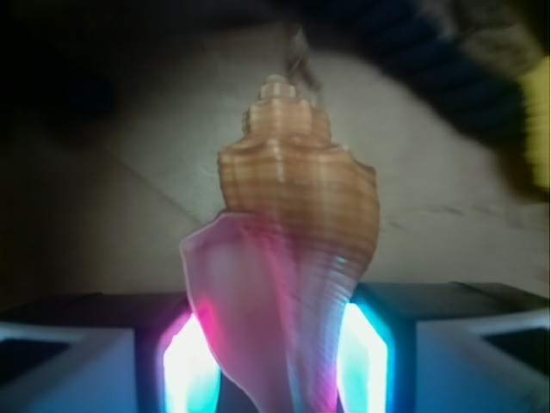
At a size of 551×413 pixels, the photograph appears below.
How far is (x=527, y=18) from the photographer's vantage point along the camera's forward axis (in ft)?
0.281

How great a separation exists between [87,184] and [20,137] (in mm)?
33

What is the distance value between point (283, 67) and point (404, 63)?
4.2cm

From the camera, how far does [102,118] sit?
9.7cm

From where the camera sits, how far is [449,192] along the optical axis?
9.9 cm

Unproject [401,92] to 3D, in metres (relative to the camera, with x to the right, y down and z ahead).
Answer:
(0.050, -0.042, 0.099)

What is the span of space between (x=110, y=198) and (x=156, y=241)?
2.2 centimetres

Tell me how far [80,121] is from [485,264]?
156mm

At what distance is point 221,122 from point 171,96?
0.020 metres

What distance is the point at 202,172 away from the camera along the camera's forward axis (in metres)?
0.097

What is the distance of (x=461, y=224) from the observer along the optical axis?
9.9 cm

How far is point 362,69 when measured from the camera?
97 millimetres

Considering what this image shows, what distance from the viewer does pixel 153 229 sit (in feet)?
0.319

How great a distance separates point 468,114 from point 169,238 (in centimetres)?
11.3

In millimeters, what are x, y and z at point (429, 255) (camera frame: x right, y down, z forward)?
(60, 16, 99)

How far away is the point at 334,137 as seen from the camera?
99mm

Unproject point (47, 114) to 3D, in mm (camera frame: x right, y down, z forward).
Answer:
(-78, -35, 97)

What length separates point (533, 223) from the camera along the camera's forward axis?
99 mm
